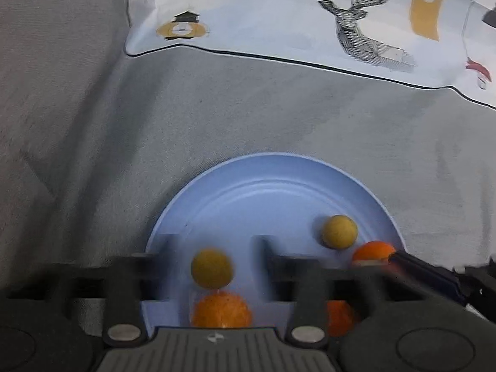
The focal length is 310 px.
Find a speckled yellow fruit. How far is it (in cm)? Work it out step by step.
Position in the image: (210, 266)
Edge pixels: (191, 268), (232, 268)
Size in pixels = 232 - 191 = 41 px
True size ~ 2.7 cm
Depth = focal length * true size / size in pixels = 310 * 2.7 / 41 = 20.4 cm
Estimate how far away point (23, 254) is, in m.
0.139
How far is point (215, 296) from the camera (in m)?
0.176
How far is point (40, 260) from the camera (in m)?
0.191
